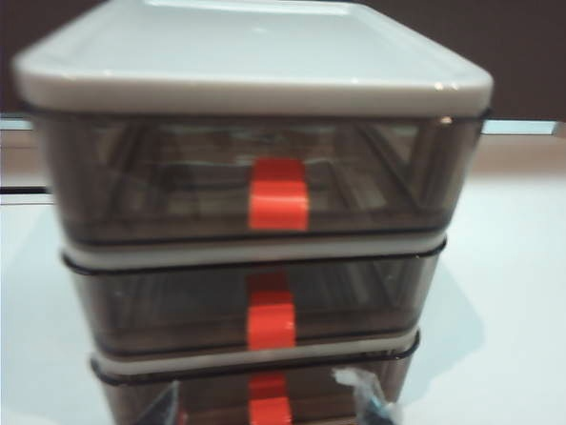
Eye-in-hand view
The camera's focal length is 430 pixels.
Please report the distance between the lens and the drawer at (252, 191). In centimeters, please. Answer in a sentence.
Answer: The estimated depth of the drawer at (252, 191) from the camera is 12.1 cm.
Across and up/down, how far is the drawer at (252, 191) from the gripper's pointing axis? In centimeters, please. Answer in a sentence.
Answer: The sideways and vertical offset from the gripper's axis to the drawer at (252, 191) is 0.8 cm left and 3.0 cm up.
